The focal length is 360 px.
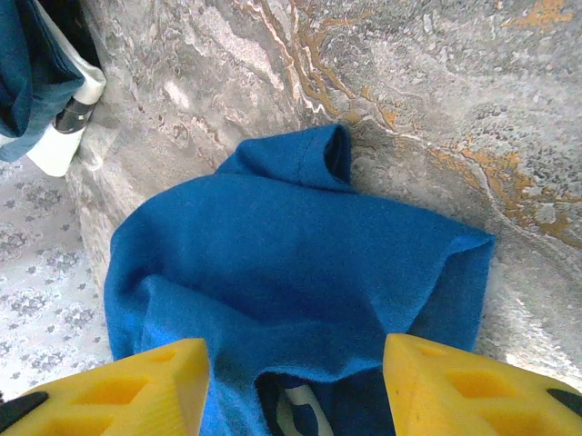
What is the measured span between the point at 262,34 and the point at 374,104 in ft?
0.217

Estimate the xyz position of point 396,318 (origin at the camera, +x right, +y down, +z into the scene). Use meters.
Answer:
(0.032, 0.031, 0.109)

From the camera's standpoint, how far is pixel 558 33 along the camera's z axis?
0.271 feet

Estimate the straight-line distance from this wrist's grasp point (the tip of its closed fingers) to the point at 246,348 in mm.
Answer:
18

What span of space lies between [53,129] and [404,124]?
1.253ft

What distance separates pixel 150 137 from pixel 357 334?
22.9cm

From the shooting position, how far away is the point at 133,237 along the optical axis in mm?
184

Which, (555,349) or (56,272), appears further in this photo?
(56,272)

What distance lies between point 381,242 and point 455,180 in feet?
0.097

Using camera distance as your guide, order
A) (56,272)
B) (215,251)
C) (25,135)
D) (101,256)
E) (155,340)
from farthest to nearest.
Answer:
(56,272)
(101,256)
(25,135)
(215,251)
(155,340)

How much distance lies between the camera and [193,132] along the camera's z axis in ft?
0.727

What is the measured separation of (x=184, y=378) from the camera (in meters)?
0.075

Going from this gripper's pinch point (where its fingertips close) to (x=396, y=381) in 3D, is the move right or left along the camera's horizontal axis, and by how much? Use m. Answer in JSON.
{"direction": "right", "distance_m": 0.024}

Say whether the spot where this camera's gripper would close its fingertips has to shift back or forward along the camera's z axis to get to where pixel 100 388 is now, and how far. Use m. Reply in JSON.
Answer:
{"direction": "back", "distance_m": 0.024}

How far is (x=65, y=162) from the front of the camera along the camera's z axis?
438 mm

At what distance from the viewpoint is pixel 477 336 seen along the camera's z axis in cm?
11.7

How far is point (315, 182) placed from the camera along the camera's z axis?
0.434 ft

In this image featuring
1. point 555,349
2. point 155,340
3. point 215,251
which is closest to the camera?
point 555,349

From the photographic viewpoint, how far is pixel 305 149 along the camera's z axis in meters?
0.134

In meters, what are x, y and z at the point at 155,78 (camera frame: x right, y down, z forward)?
(-0.093, -0.095, 0.240)

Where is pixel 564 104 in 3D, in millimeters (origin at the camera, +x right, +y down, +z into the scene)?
(66, -28, 85)

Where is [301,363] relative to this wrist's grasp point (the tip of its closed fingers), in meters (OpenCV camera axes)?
(0.002, 0.006, 0.008)

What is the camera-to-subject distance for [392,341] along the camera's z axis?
0.086 m

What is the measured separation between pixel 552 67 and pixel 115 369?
12.1 centimetres

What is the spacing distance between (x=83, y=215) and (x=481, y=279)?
56.5 centimetres

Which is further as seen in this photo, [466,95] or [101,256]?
[101,256]

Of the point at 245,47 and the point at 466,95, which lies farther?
the point at 245,47
